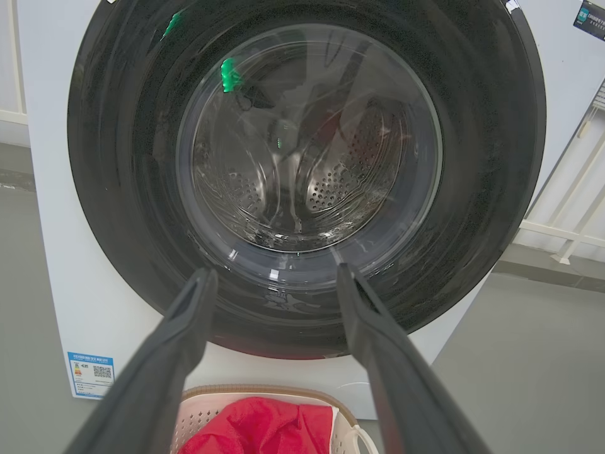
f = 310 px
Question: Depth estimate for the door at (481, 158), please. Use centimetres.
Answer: 30.9 cm

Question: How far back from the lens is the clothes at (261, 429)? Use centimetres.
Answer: 40.1 cm

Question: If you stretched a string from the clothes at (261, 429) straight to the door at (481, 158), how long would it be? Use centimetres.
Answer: 41.3 cm

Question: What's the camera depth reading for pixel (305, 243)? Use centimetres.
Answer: 40.5 cm

